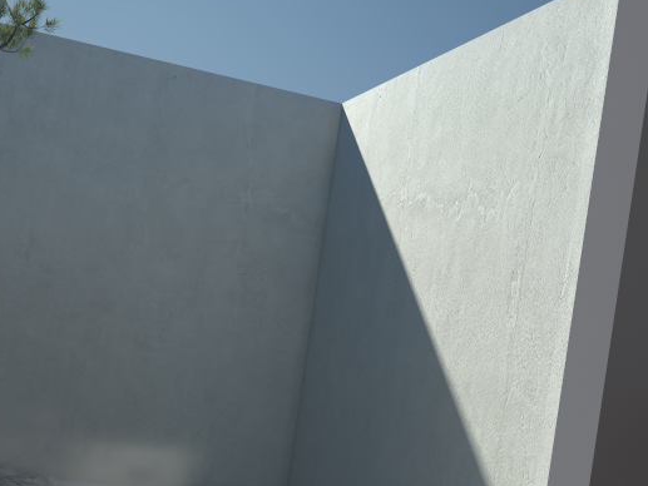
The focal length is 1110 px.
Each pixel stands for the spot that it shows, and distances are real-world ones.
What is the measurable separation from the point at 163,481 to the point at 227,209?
345 millimetres

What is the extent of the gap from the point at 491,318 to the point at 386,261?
0.17m

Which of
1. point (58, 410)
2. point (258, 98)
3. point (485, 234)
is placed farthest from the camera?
point (485, 234)

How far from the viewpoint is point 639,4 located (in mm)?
1531

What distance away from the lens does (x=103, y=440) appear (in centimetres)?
132

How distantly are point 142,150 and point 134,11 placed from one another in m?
0.16

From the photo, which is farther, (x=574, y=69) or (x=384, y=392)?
(x=574, y=69)

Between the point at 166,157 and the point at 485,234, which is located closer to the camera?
the point at 166,157

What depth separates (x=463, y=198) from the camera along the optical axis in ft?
4.93

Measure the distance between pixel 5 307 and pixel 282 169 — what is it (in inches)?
15.0

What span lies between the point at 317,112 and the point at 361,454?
0.44 meters

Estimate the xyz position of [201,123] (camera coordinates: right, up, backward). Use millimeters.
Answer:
(-150, 144, -1385)

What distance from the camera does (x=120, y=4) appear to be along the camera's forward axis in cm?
136

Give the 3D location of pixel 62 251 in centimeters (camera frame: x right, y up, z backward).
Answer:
(-31, -1, -132)

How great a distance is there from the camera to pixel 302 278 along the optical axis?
1419mm

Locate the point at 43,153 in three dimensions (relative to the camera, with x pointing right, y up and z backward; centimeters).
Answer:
(-33, 10, -132)

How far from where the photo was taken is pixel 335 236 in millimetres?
1438

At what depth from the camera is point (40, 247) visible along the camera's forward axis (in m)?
1.31

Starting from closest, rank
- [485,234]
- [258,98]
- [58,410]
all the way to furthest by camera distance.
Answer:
[58,410]
[258,98]
[485,234]

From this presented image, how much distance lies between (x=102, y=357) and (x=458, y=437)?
49 cm

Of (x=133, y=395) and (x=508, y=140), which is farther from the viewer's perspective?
(x=508, y=140)

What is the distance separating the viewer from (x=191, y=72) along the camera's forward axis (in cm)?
139

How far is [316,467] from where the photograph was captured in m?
1.41
